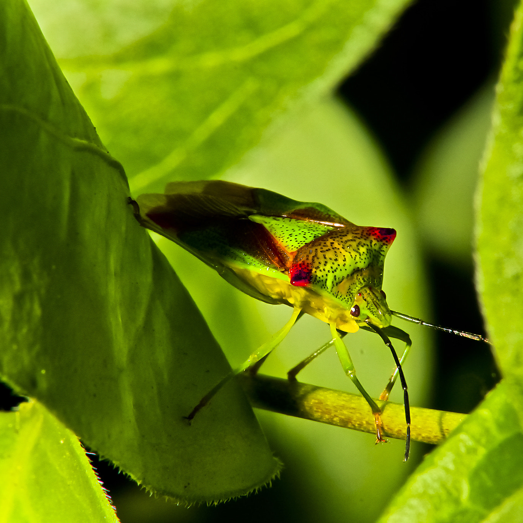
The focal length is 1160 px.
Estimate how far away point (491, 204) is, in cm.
4.2
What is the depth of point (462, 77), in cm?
6.9
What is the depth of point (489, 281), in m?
0.042
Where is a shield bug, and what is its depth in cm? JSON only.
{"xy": [289, 268], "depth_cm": 6.1}
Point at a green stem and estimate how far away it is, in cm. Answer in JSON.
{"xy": [344, 409], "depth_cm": 5.1}
